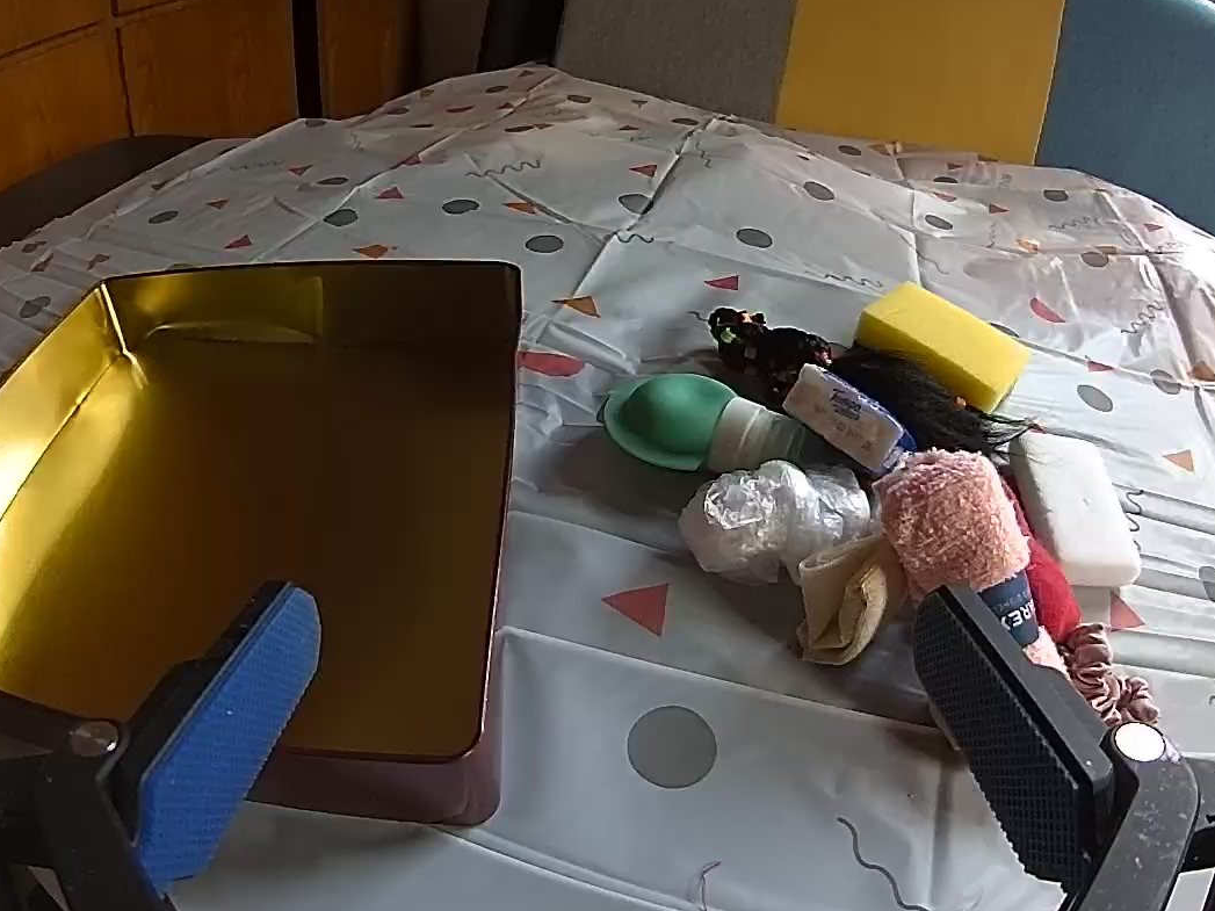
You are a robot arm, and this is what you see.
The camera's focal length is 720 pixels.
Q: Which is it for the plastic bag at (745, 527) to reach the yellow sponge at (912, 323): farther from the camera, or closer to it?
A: Farther
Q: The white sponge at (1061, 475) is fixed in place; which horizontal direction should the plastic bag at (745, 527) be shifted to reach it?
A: Right
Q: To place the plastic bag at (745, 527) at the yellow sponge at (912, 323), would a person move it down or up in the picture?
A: Up
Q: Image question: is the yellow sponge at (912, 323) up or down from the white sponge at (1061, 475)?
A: Up
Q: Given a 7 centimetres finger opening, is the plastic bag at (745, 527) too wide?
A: No
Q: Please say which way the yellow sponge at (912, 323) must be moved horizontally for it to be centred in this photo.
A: Left
